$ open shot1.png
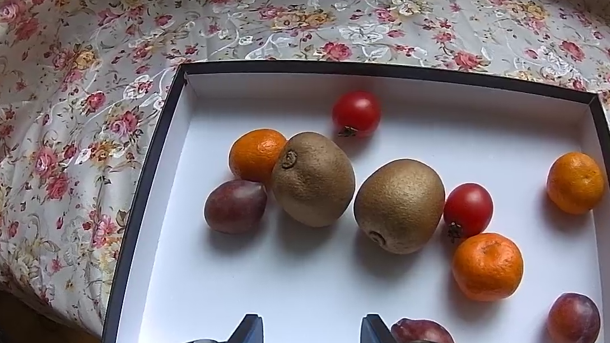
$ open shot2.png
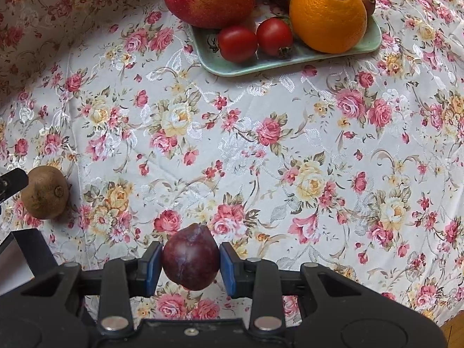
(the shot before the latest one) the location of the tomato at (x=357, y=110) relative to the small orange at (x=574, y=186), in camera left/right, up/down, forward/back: 14.0 centimeters left, 5.1 centimeters up and 3.7 centimeters forward
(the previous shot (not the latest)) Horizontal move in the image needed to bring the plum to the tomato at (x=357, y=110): right.
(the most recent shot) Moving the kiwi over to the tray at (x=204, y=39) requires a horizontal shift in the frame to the right.
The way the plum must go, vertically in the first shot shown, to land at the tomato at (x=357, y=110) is up.
